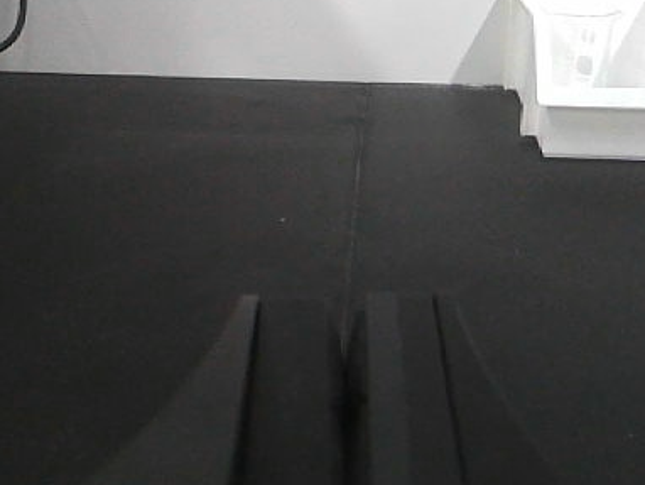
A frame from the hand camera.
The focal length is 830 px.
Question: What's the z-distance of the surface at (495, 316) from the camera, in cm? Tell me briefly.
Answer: Relative to the camera, the surface at (495, 316) sits at a depth of 47.5 cm.

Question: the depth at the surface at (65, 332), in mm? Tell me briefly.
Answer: The surface at (65, 332) lies at roughly 461 mm from the camera.

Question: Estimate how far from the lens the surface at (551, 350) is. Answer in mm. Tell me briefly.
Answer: In camera coordinates, the surface at (551, 350) has a depth of 447 mm.

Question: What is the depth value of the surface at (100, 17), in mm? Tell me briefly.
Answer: The surface at (100, 17) appears at a camera distance of 865 mm.

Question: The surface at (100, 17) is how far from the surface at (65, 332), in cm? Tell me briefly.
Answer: The 3D distance between the surface at (65, 332) and the surface at (100, 17) comes to 50.2 cm.

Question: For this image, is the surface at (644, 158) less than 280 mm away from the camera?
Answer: No.

